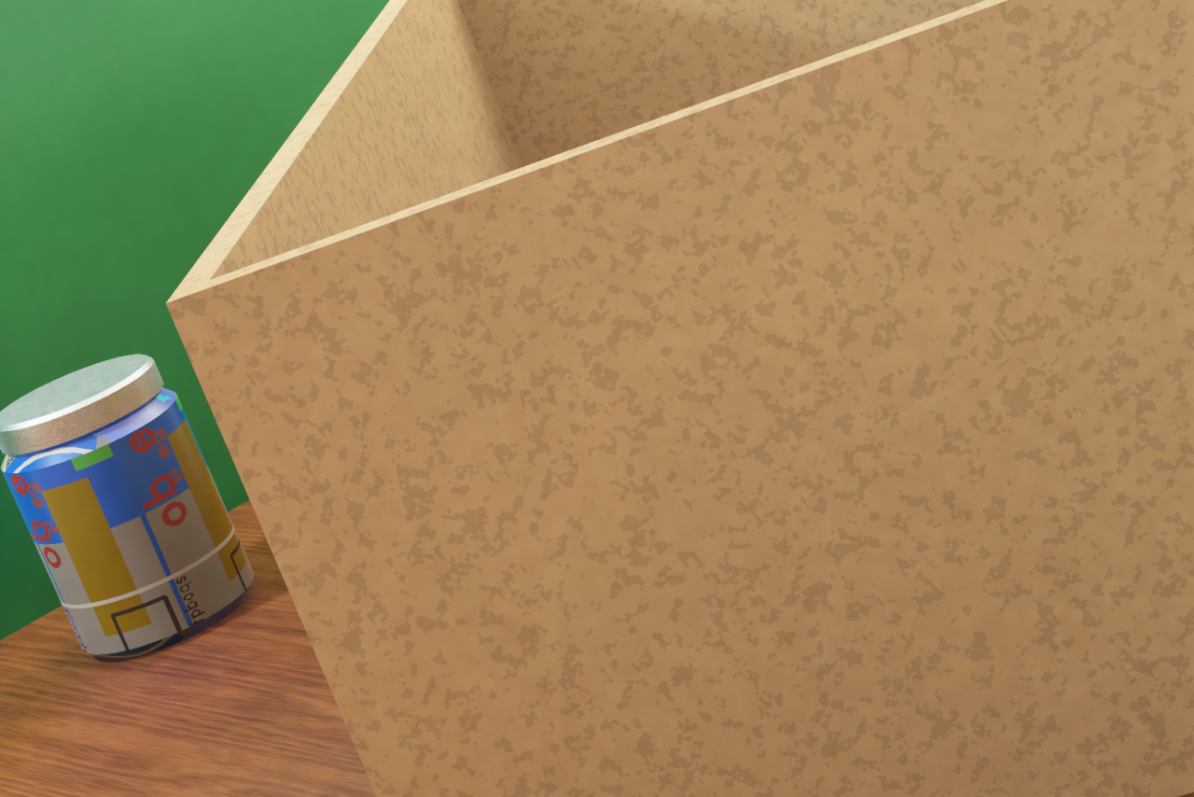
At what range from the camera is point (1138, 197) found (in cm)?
77.2

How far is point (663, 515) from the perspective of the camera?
803mm

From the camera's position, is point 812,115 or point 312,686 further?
point 312,686

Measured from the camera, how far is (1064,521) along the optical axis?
79.8cm

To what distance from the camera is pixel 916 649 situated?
810 mm

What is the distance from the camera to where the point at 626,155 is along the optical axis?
2.546ft

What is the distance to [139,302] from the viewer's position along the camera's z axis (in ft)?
4.757

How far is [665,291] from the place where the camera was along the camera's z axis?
786 mm

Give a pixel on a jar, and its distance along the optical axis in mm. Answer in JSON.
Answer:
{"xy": [122, 509], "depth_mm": 1278}

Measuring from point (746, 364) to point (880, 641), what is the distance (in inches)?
3.33

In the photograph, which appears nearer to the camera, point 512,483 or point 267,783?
point 512,483

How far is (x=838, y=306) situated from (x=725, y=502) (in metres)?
0.061

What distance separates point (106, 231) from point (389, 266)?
2.223 ft

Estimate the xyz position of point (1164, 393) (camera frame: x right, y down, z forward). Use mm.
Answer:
(147, -1, 786)

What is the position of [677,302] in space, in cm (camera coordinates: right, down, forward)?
(2.1, -2.5, 78.6)

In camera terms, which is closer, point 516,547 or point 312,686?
point 516,547

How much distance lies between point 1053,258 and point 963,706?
12.5 centimetres

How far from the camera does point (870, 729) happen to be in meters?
0.818
